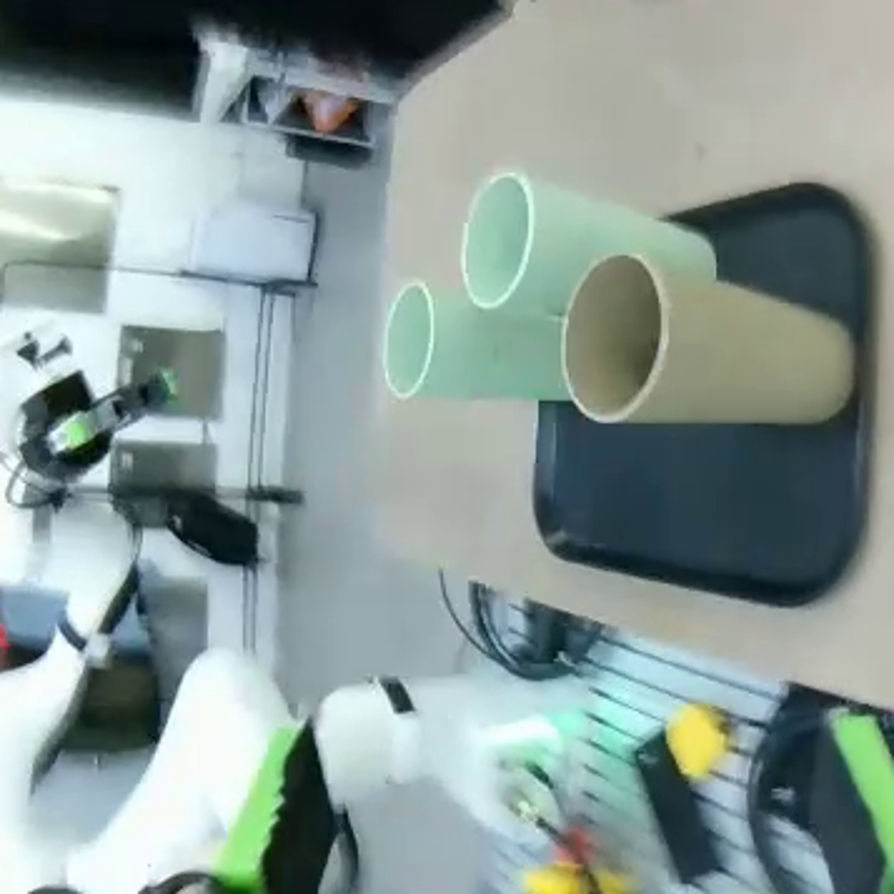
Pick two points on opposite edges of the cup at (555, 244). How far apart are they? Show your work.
Actual span ~ 17.0 cm
Endpoints: (464, 238), (713, 257)
Apparent span = sqrt((713 - 464)**2 + (257 - 238)**2) = 250 px
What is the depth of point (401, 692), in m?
0.951
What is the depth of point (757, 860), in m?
0.758
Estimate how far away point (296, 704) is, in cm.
412.8
